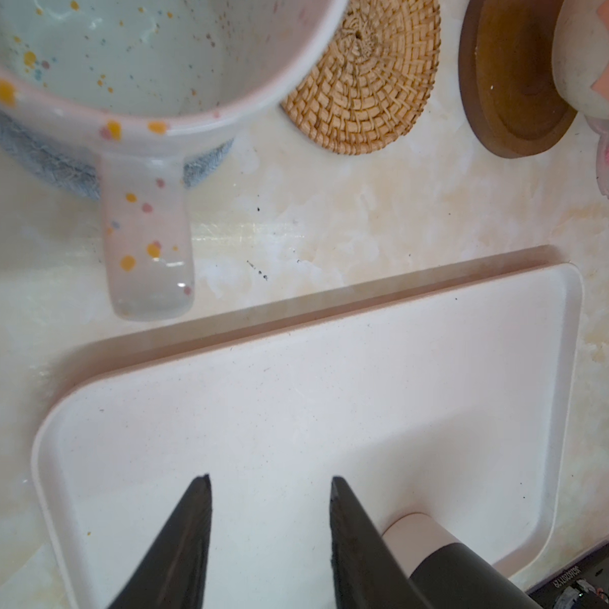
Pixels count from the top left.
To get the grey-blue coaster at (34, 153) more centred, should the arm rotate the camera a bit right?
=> no
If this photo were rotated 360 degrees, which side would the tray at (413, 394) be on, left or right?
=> right
